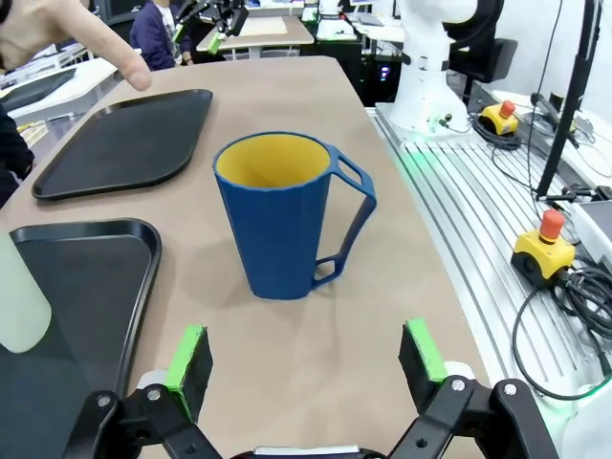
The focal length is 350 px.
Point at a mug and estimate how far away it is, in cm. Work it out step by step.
Location: (282, 230)
Edges: (232, 230), (373, 186)
Apparent size = √((373 - 232)² + (230 - 186)²) = 148 px
Physical size ≈ 10.1 cm
Depth = focal length · physical size / apparent size = 350 · 10.1 / 148 = 23.9 cm
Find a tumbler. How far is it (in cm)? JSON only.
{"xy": [19, 306], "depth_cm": 21.1}
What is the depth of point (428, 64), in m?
0.684
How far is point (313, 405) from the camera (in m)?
0.215
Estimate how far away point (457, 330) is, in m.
0.254
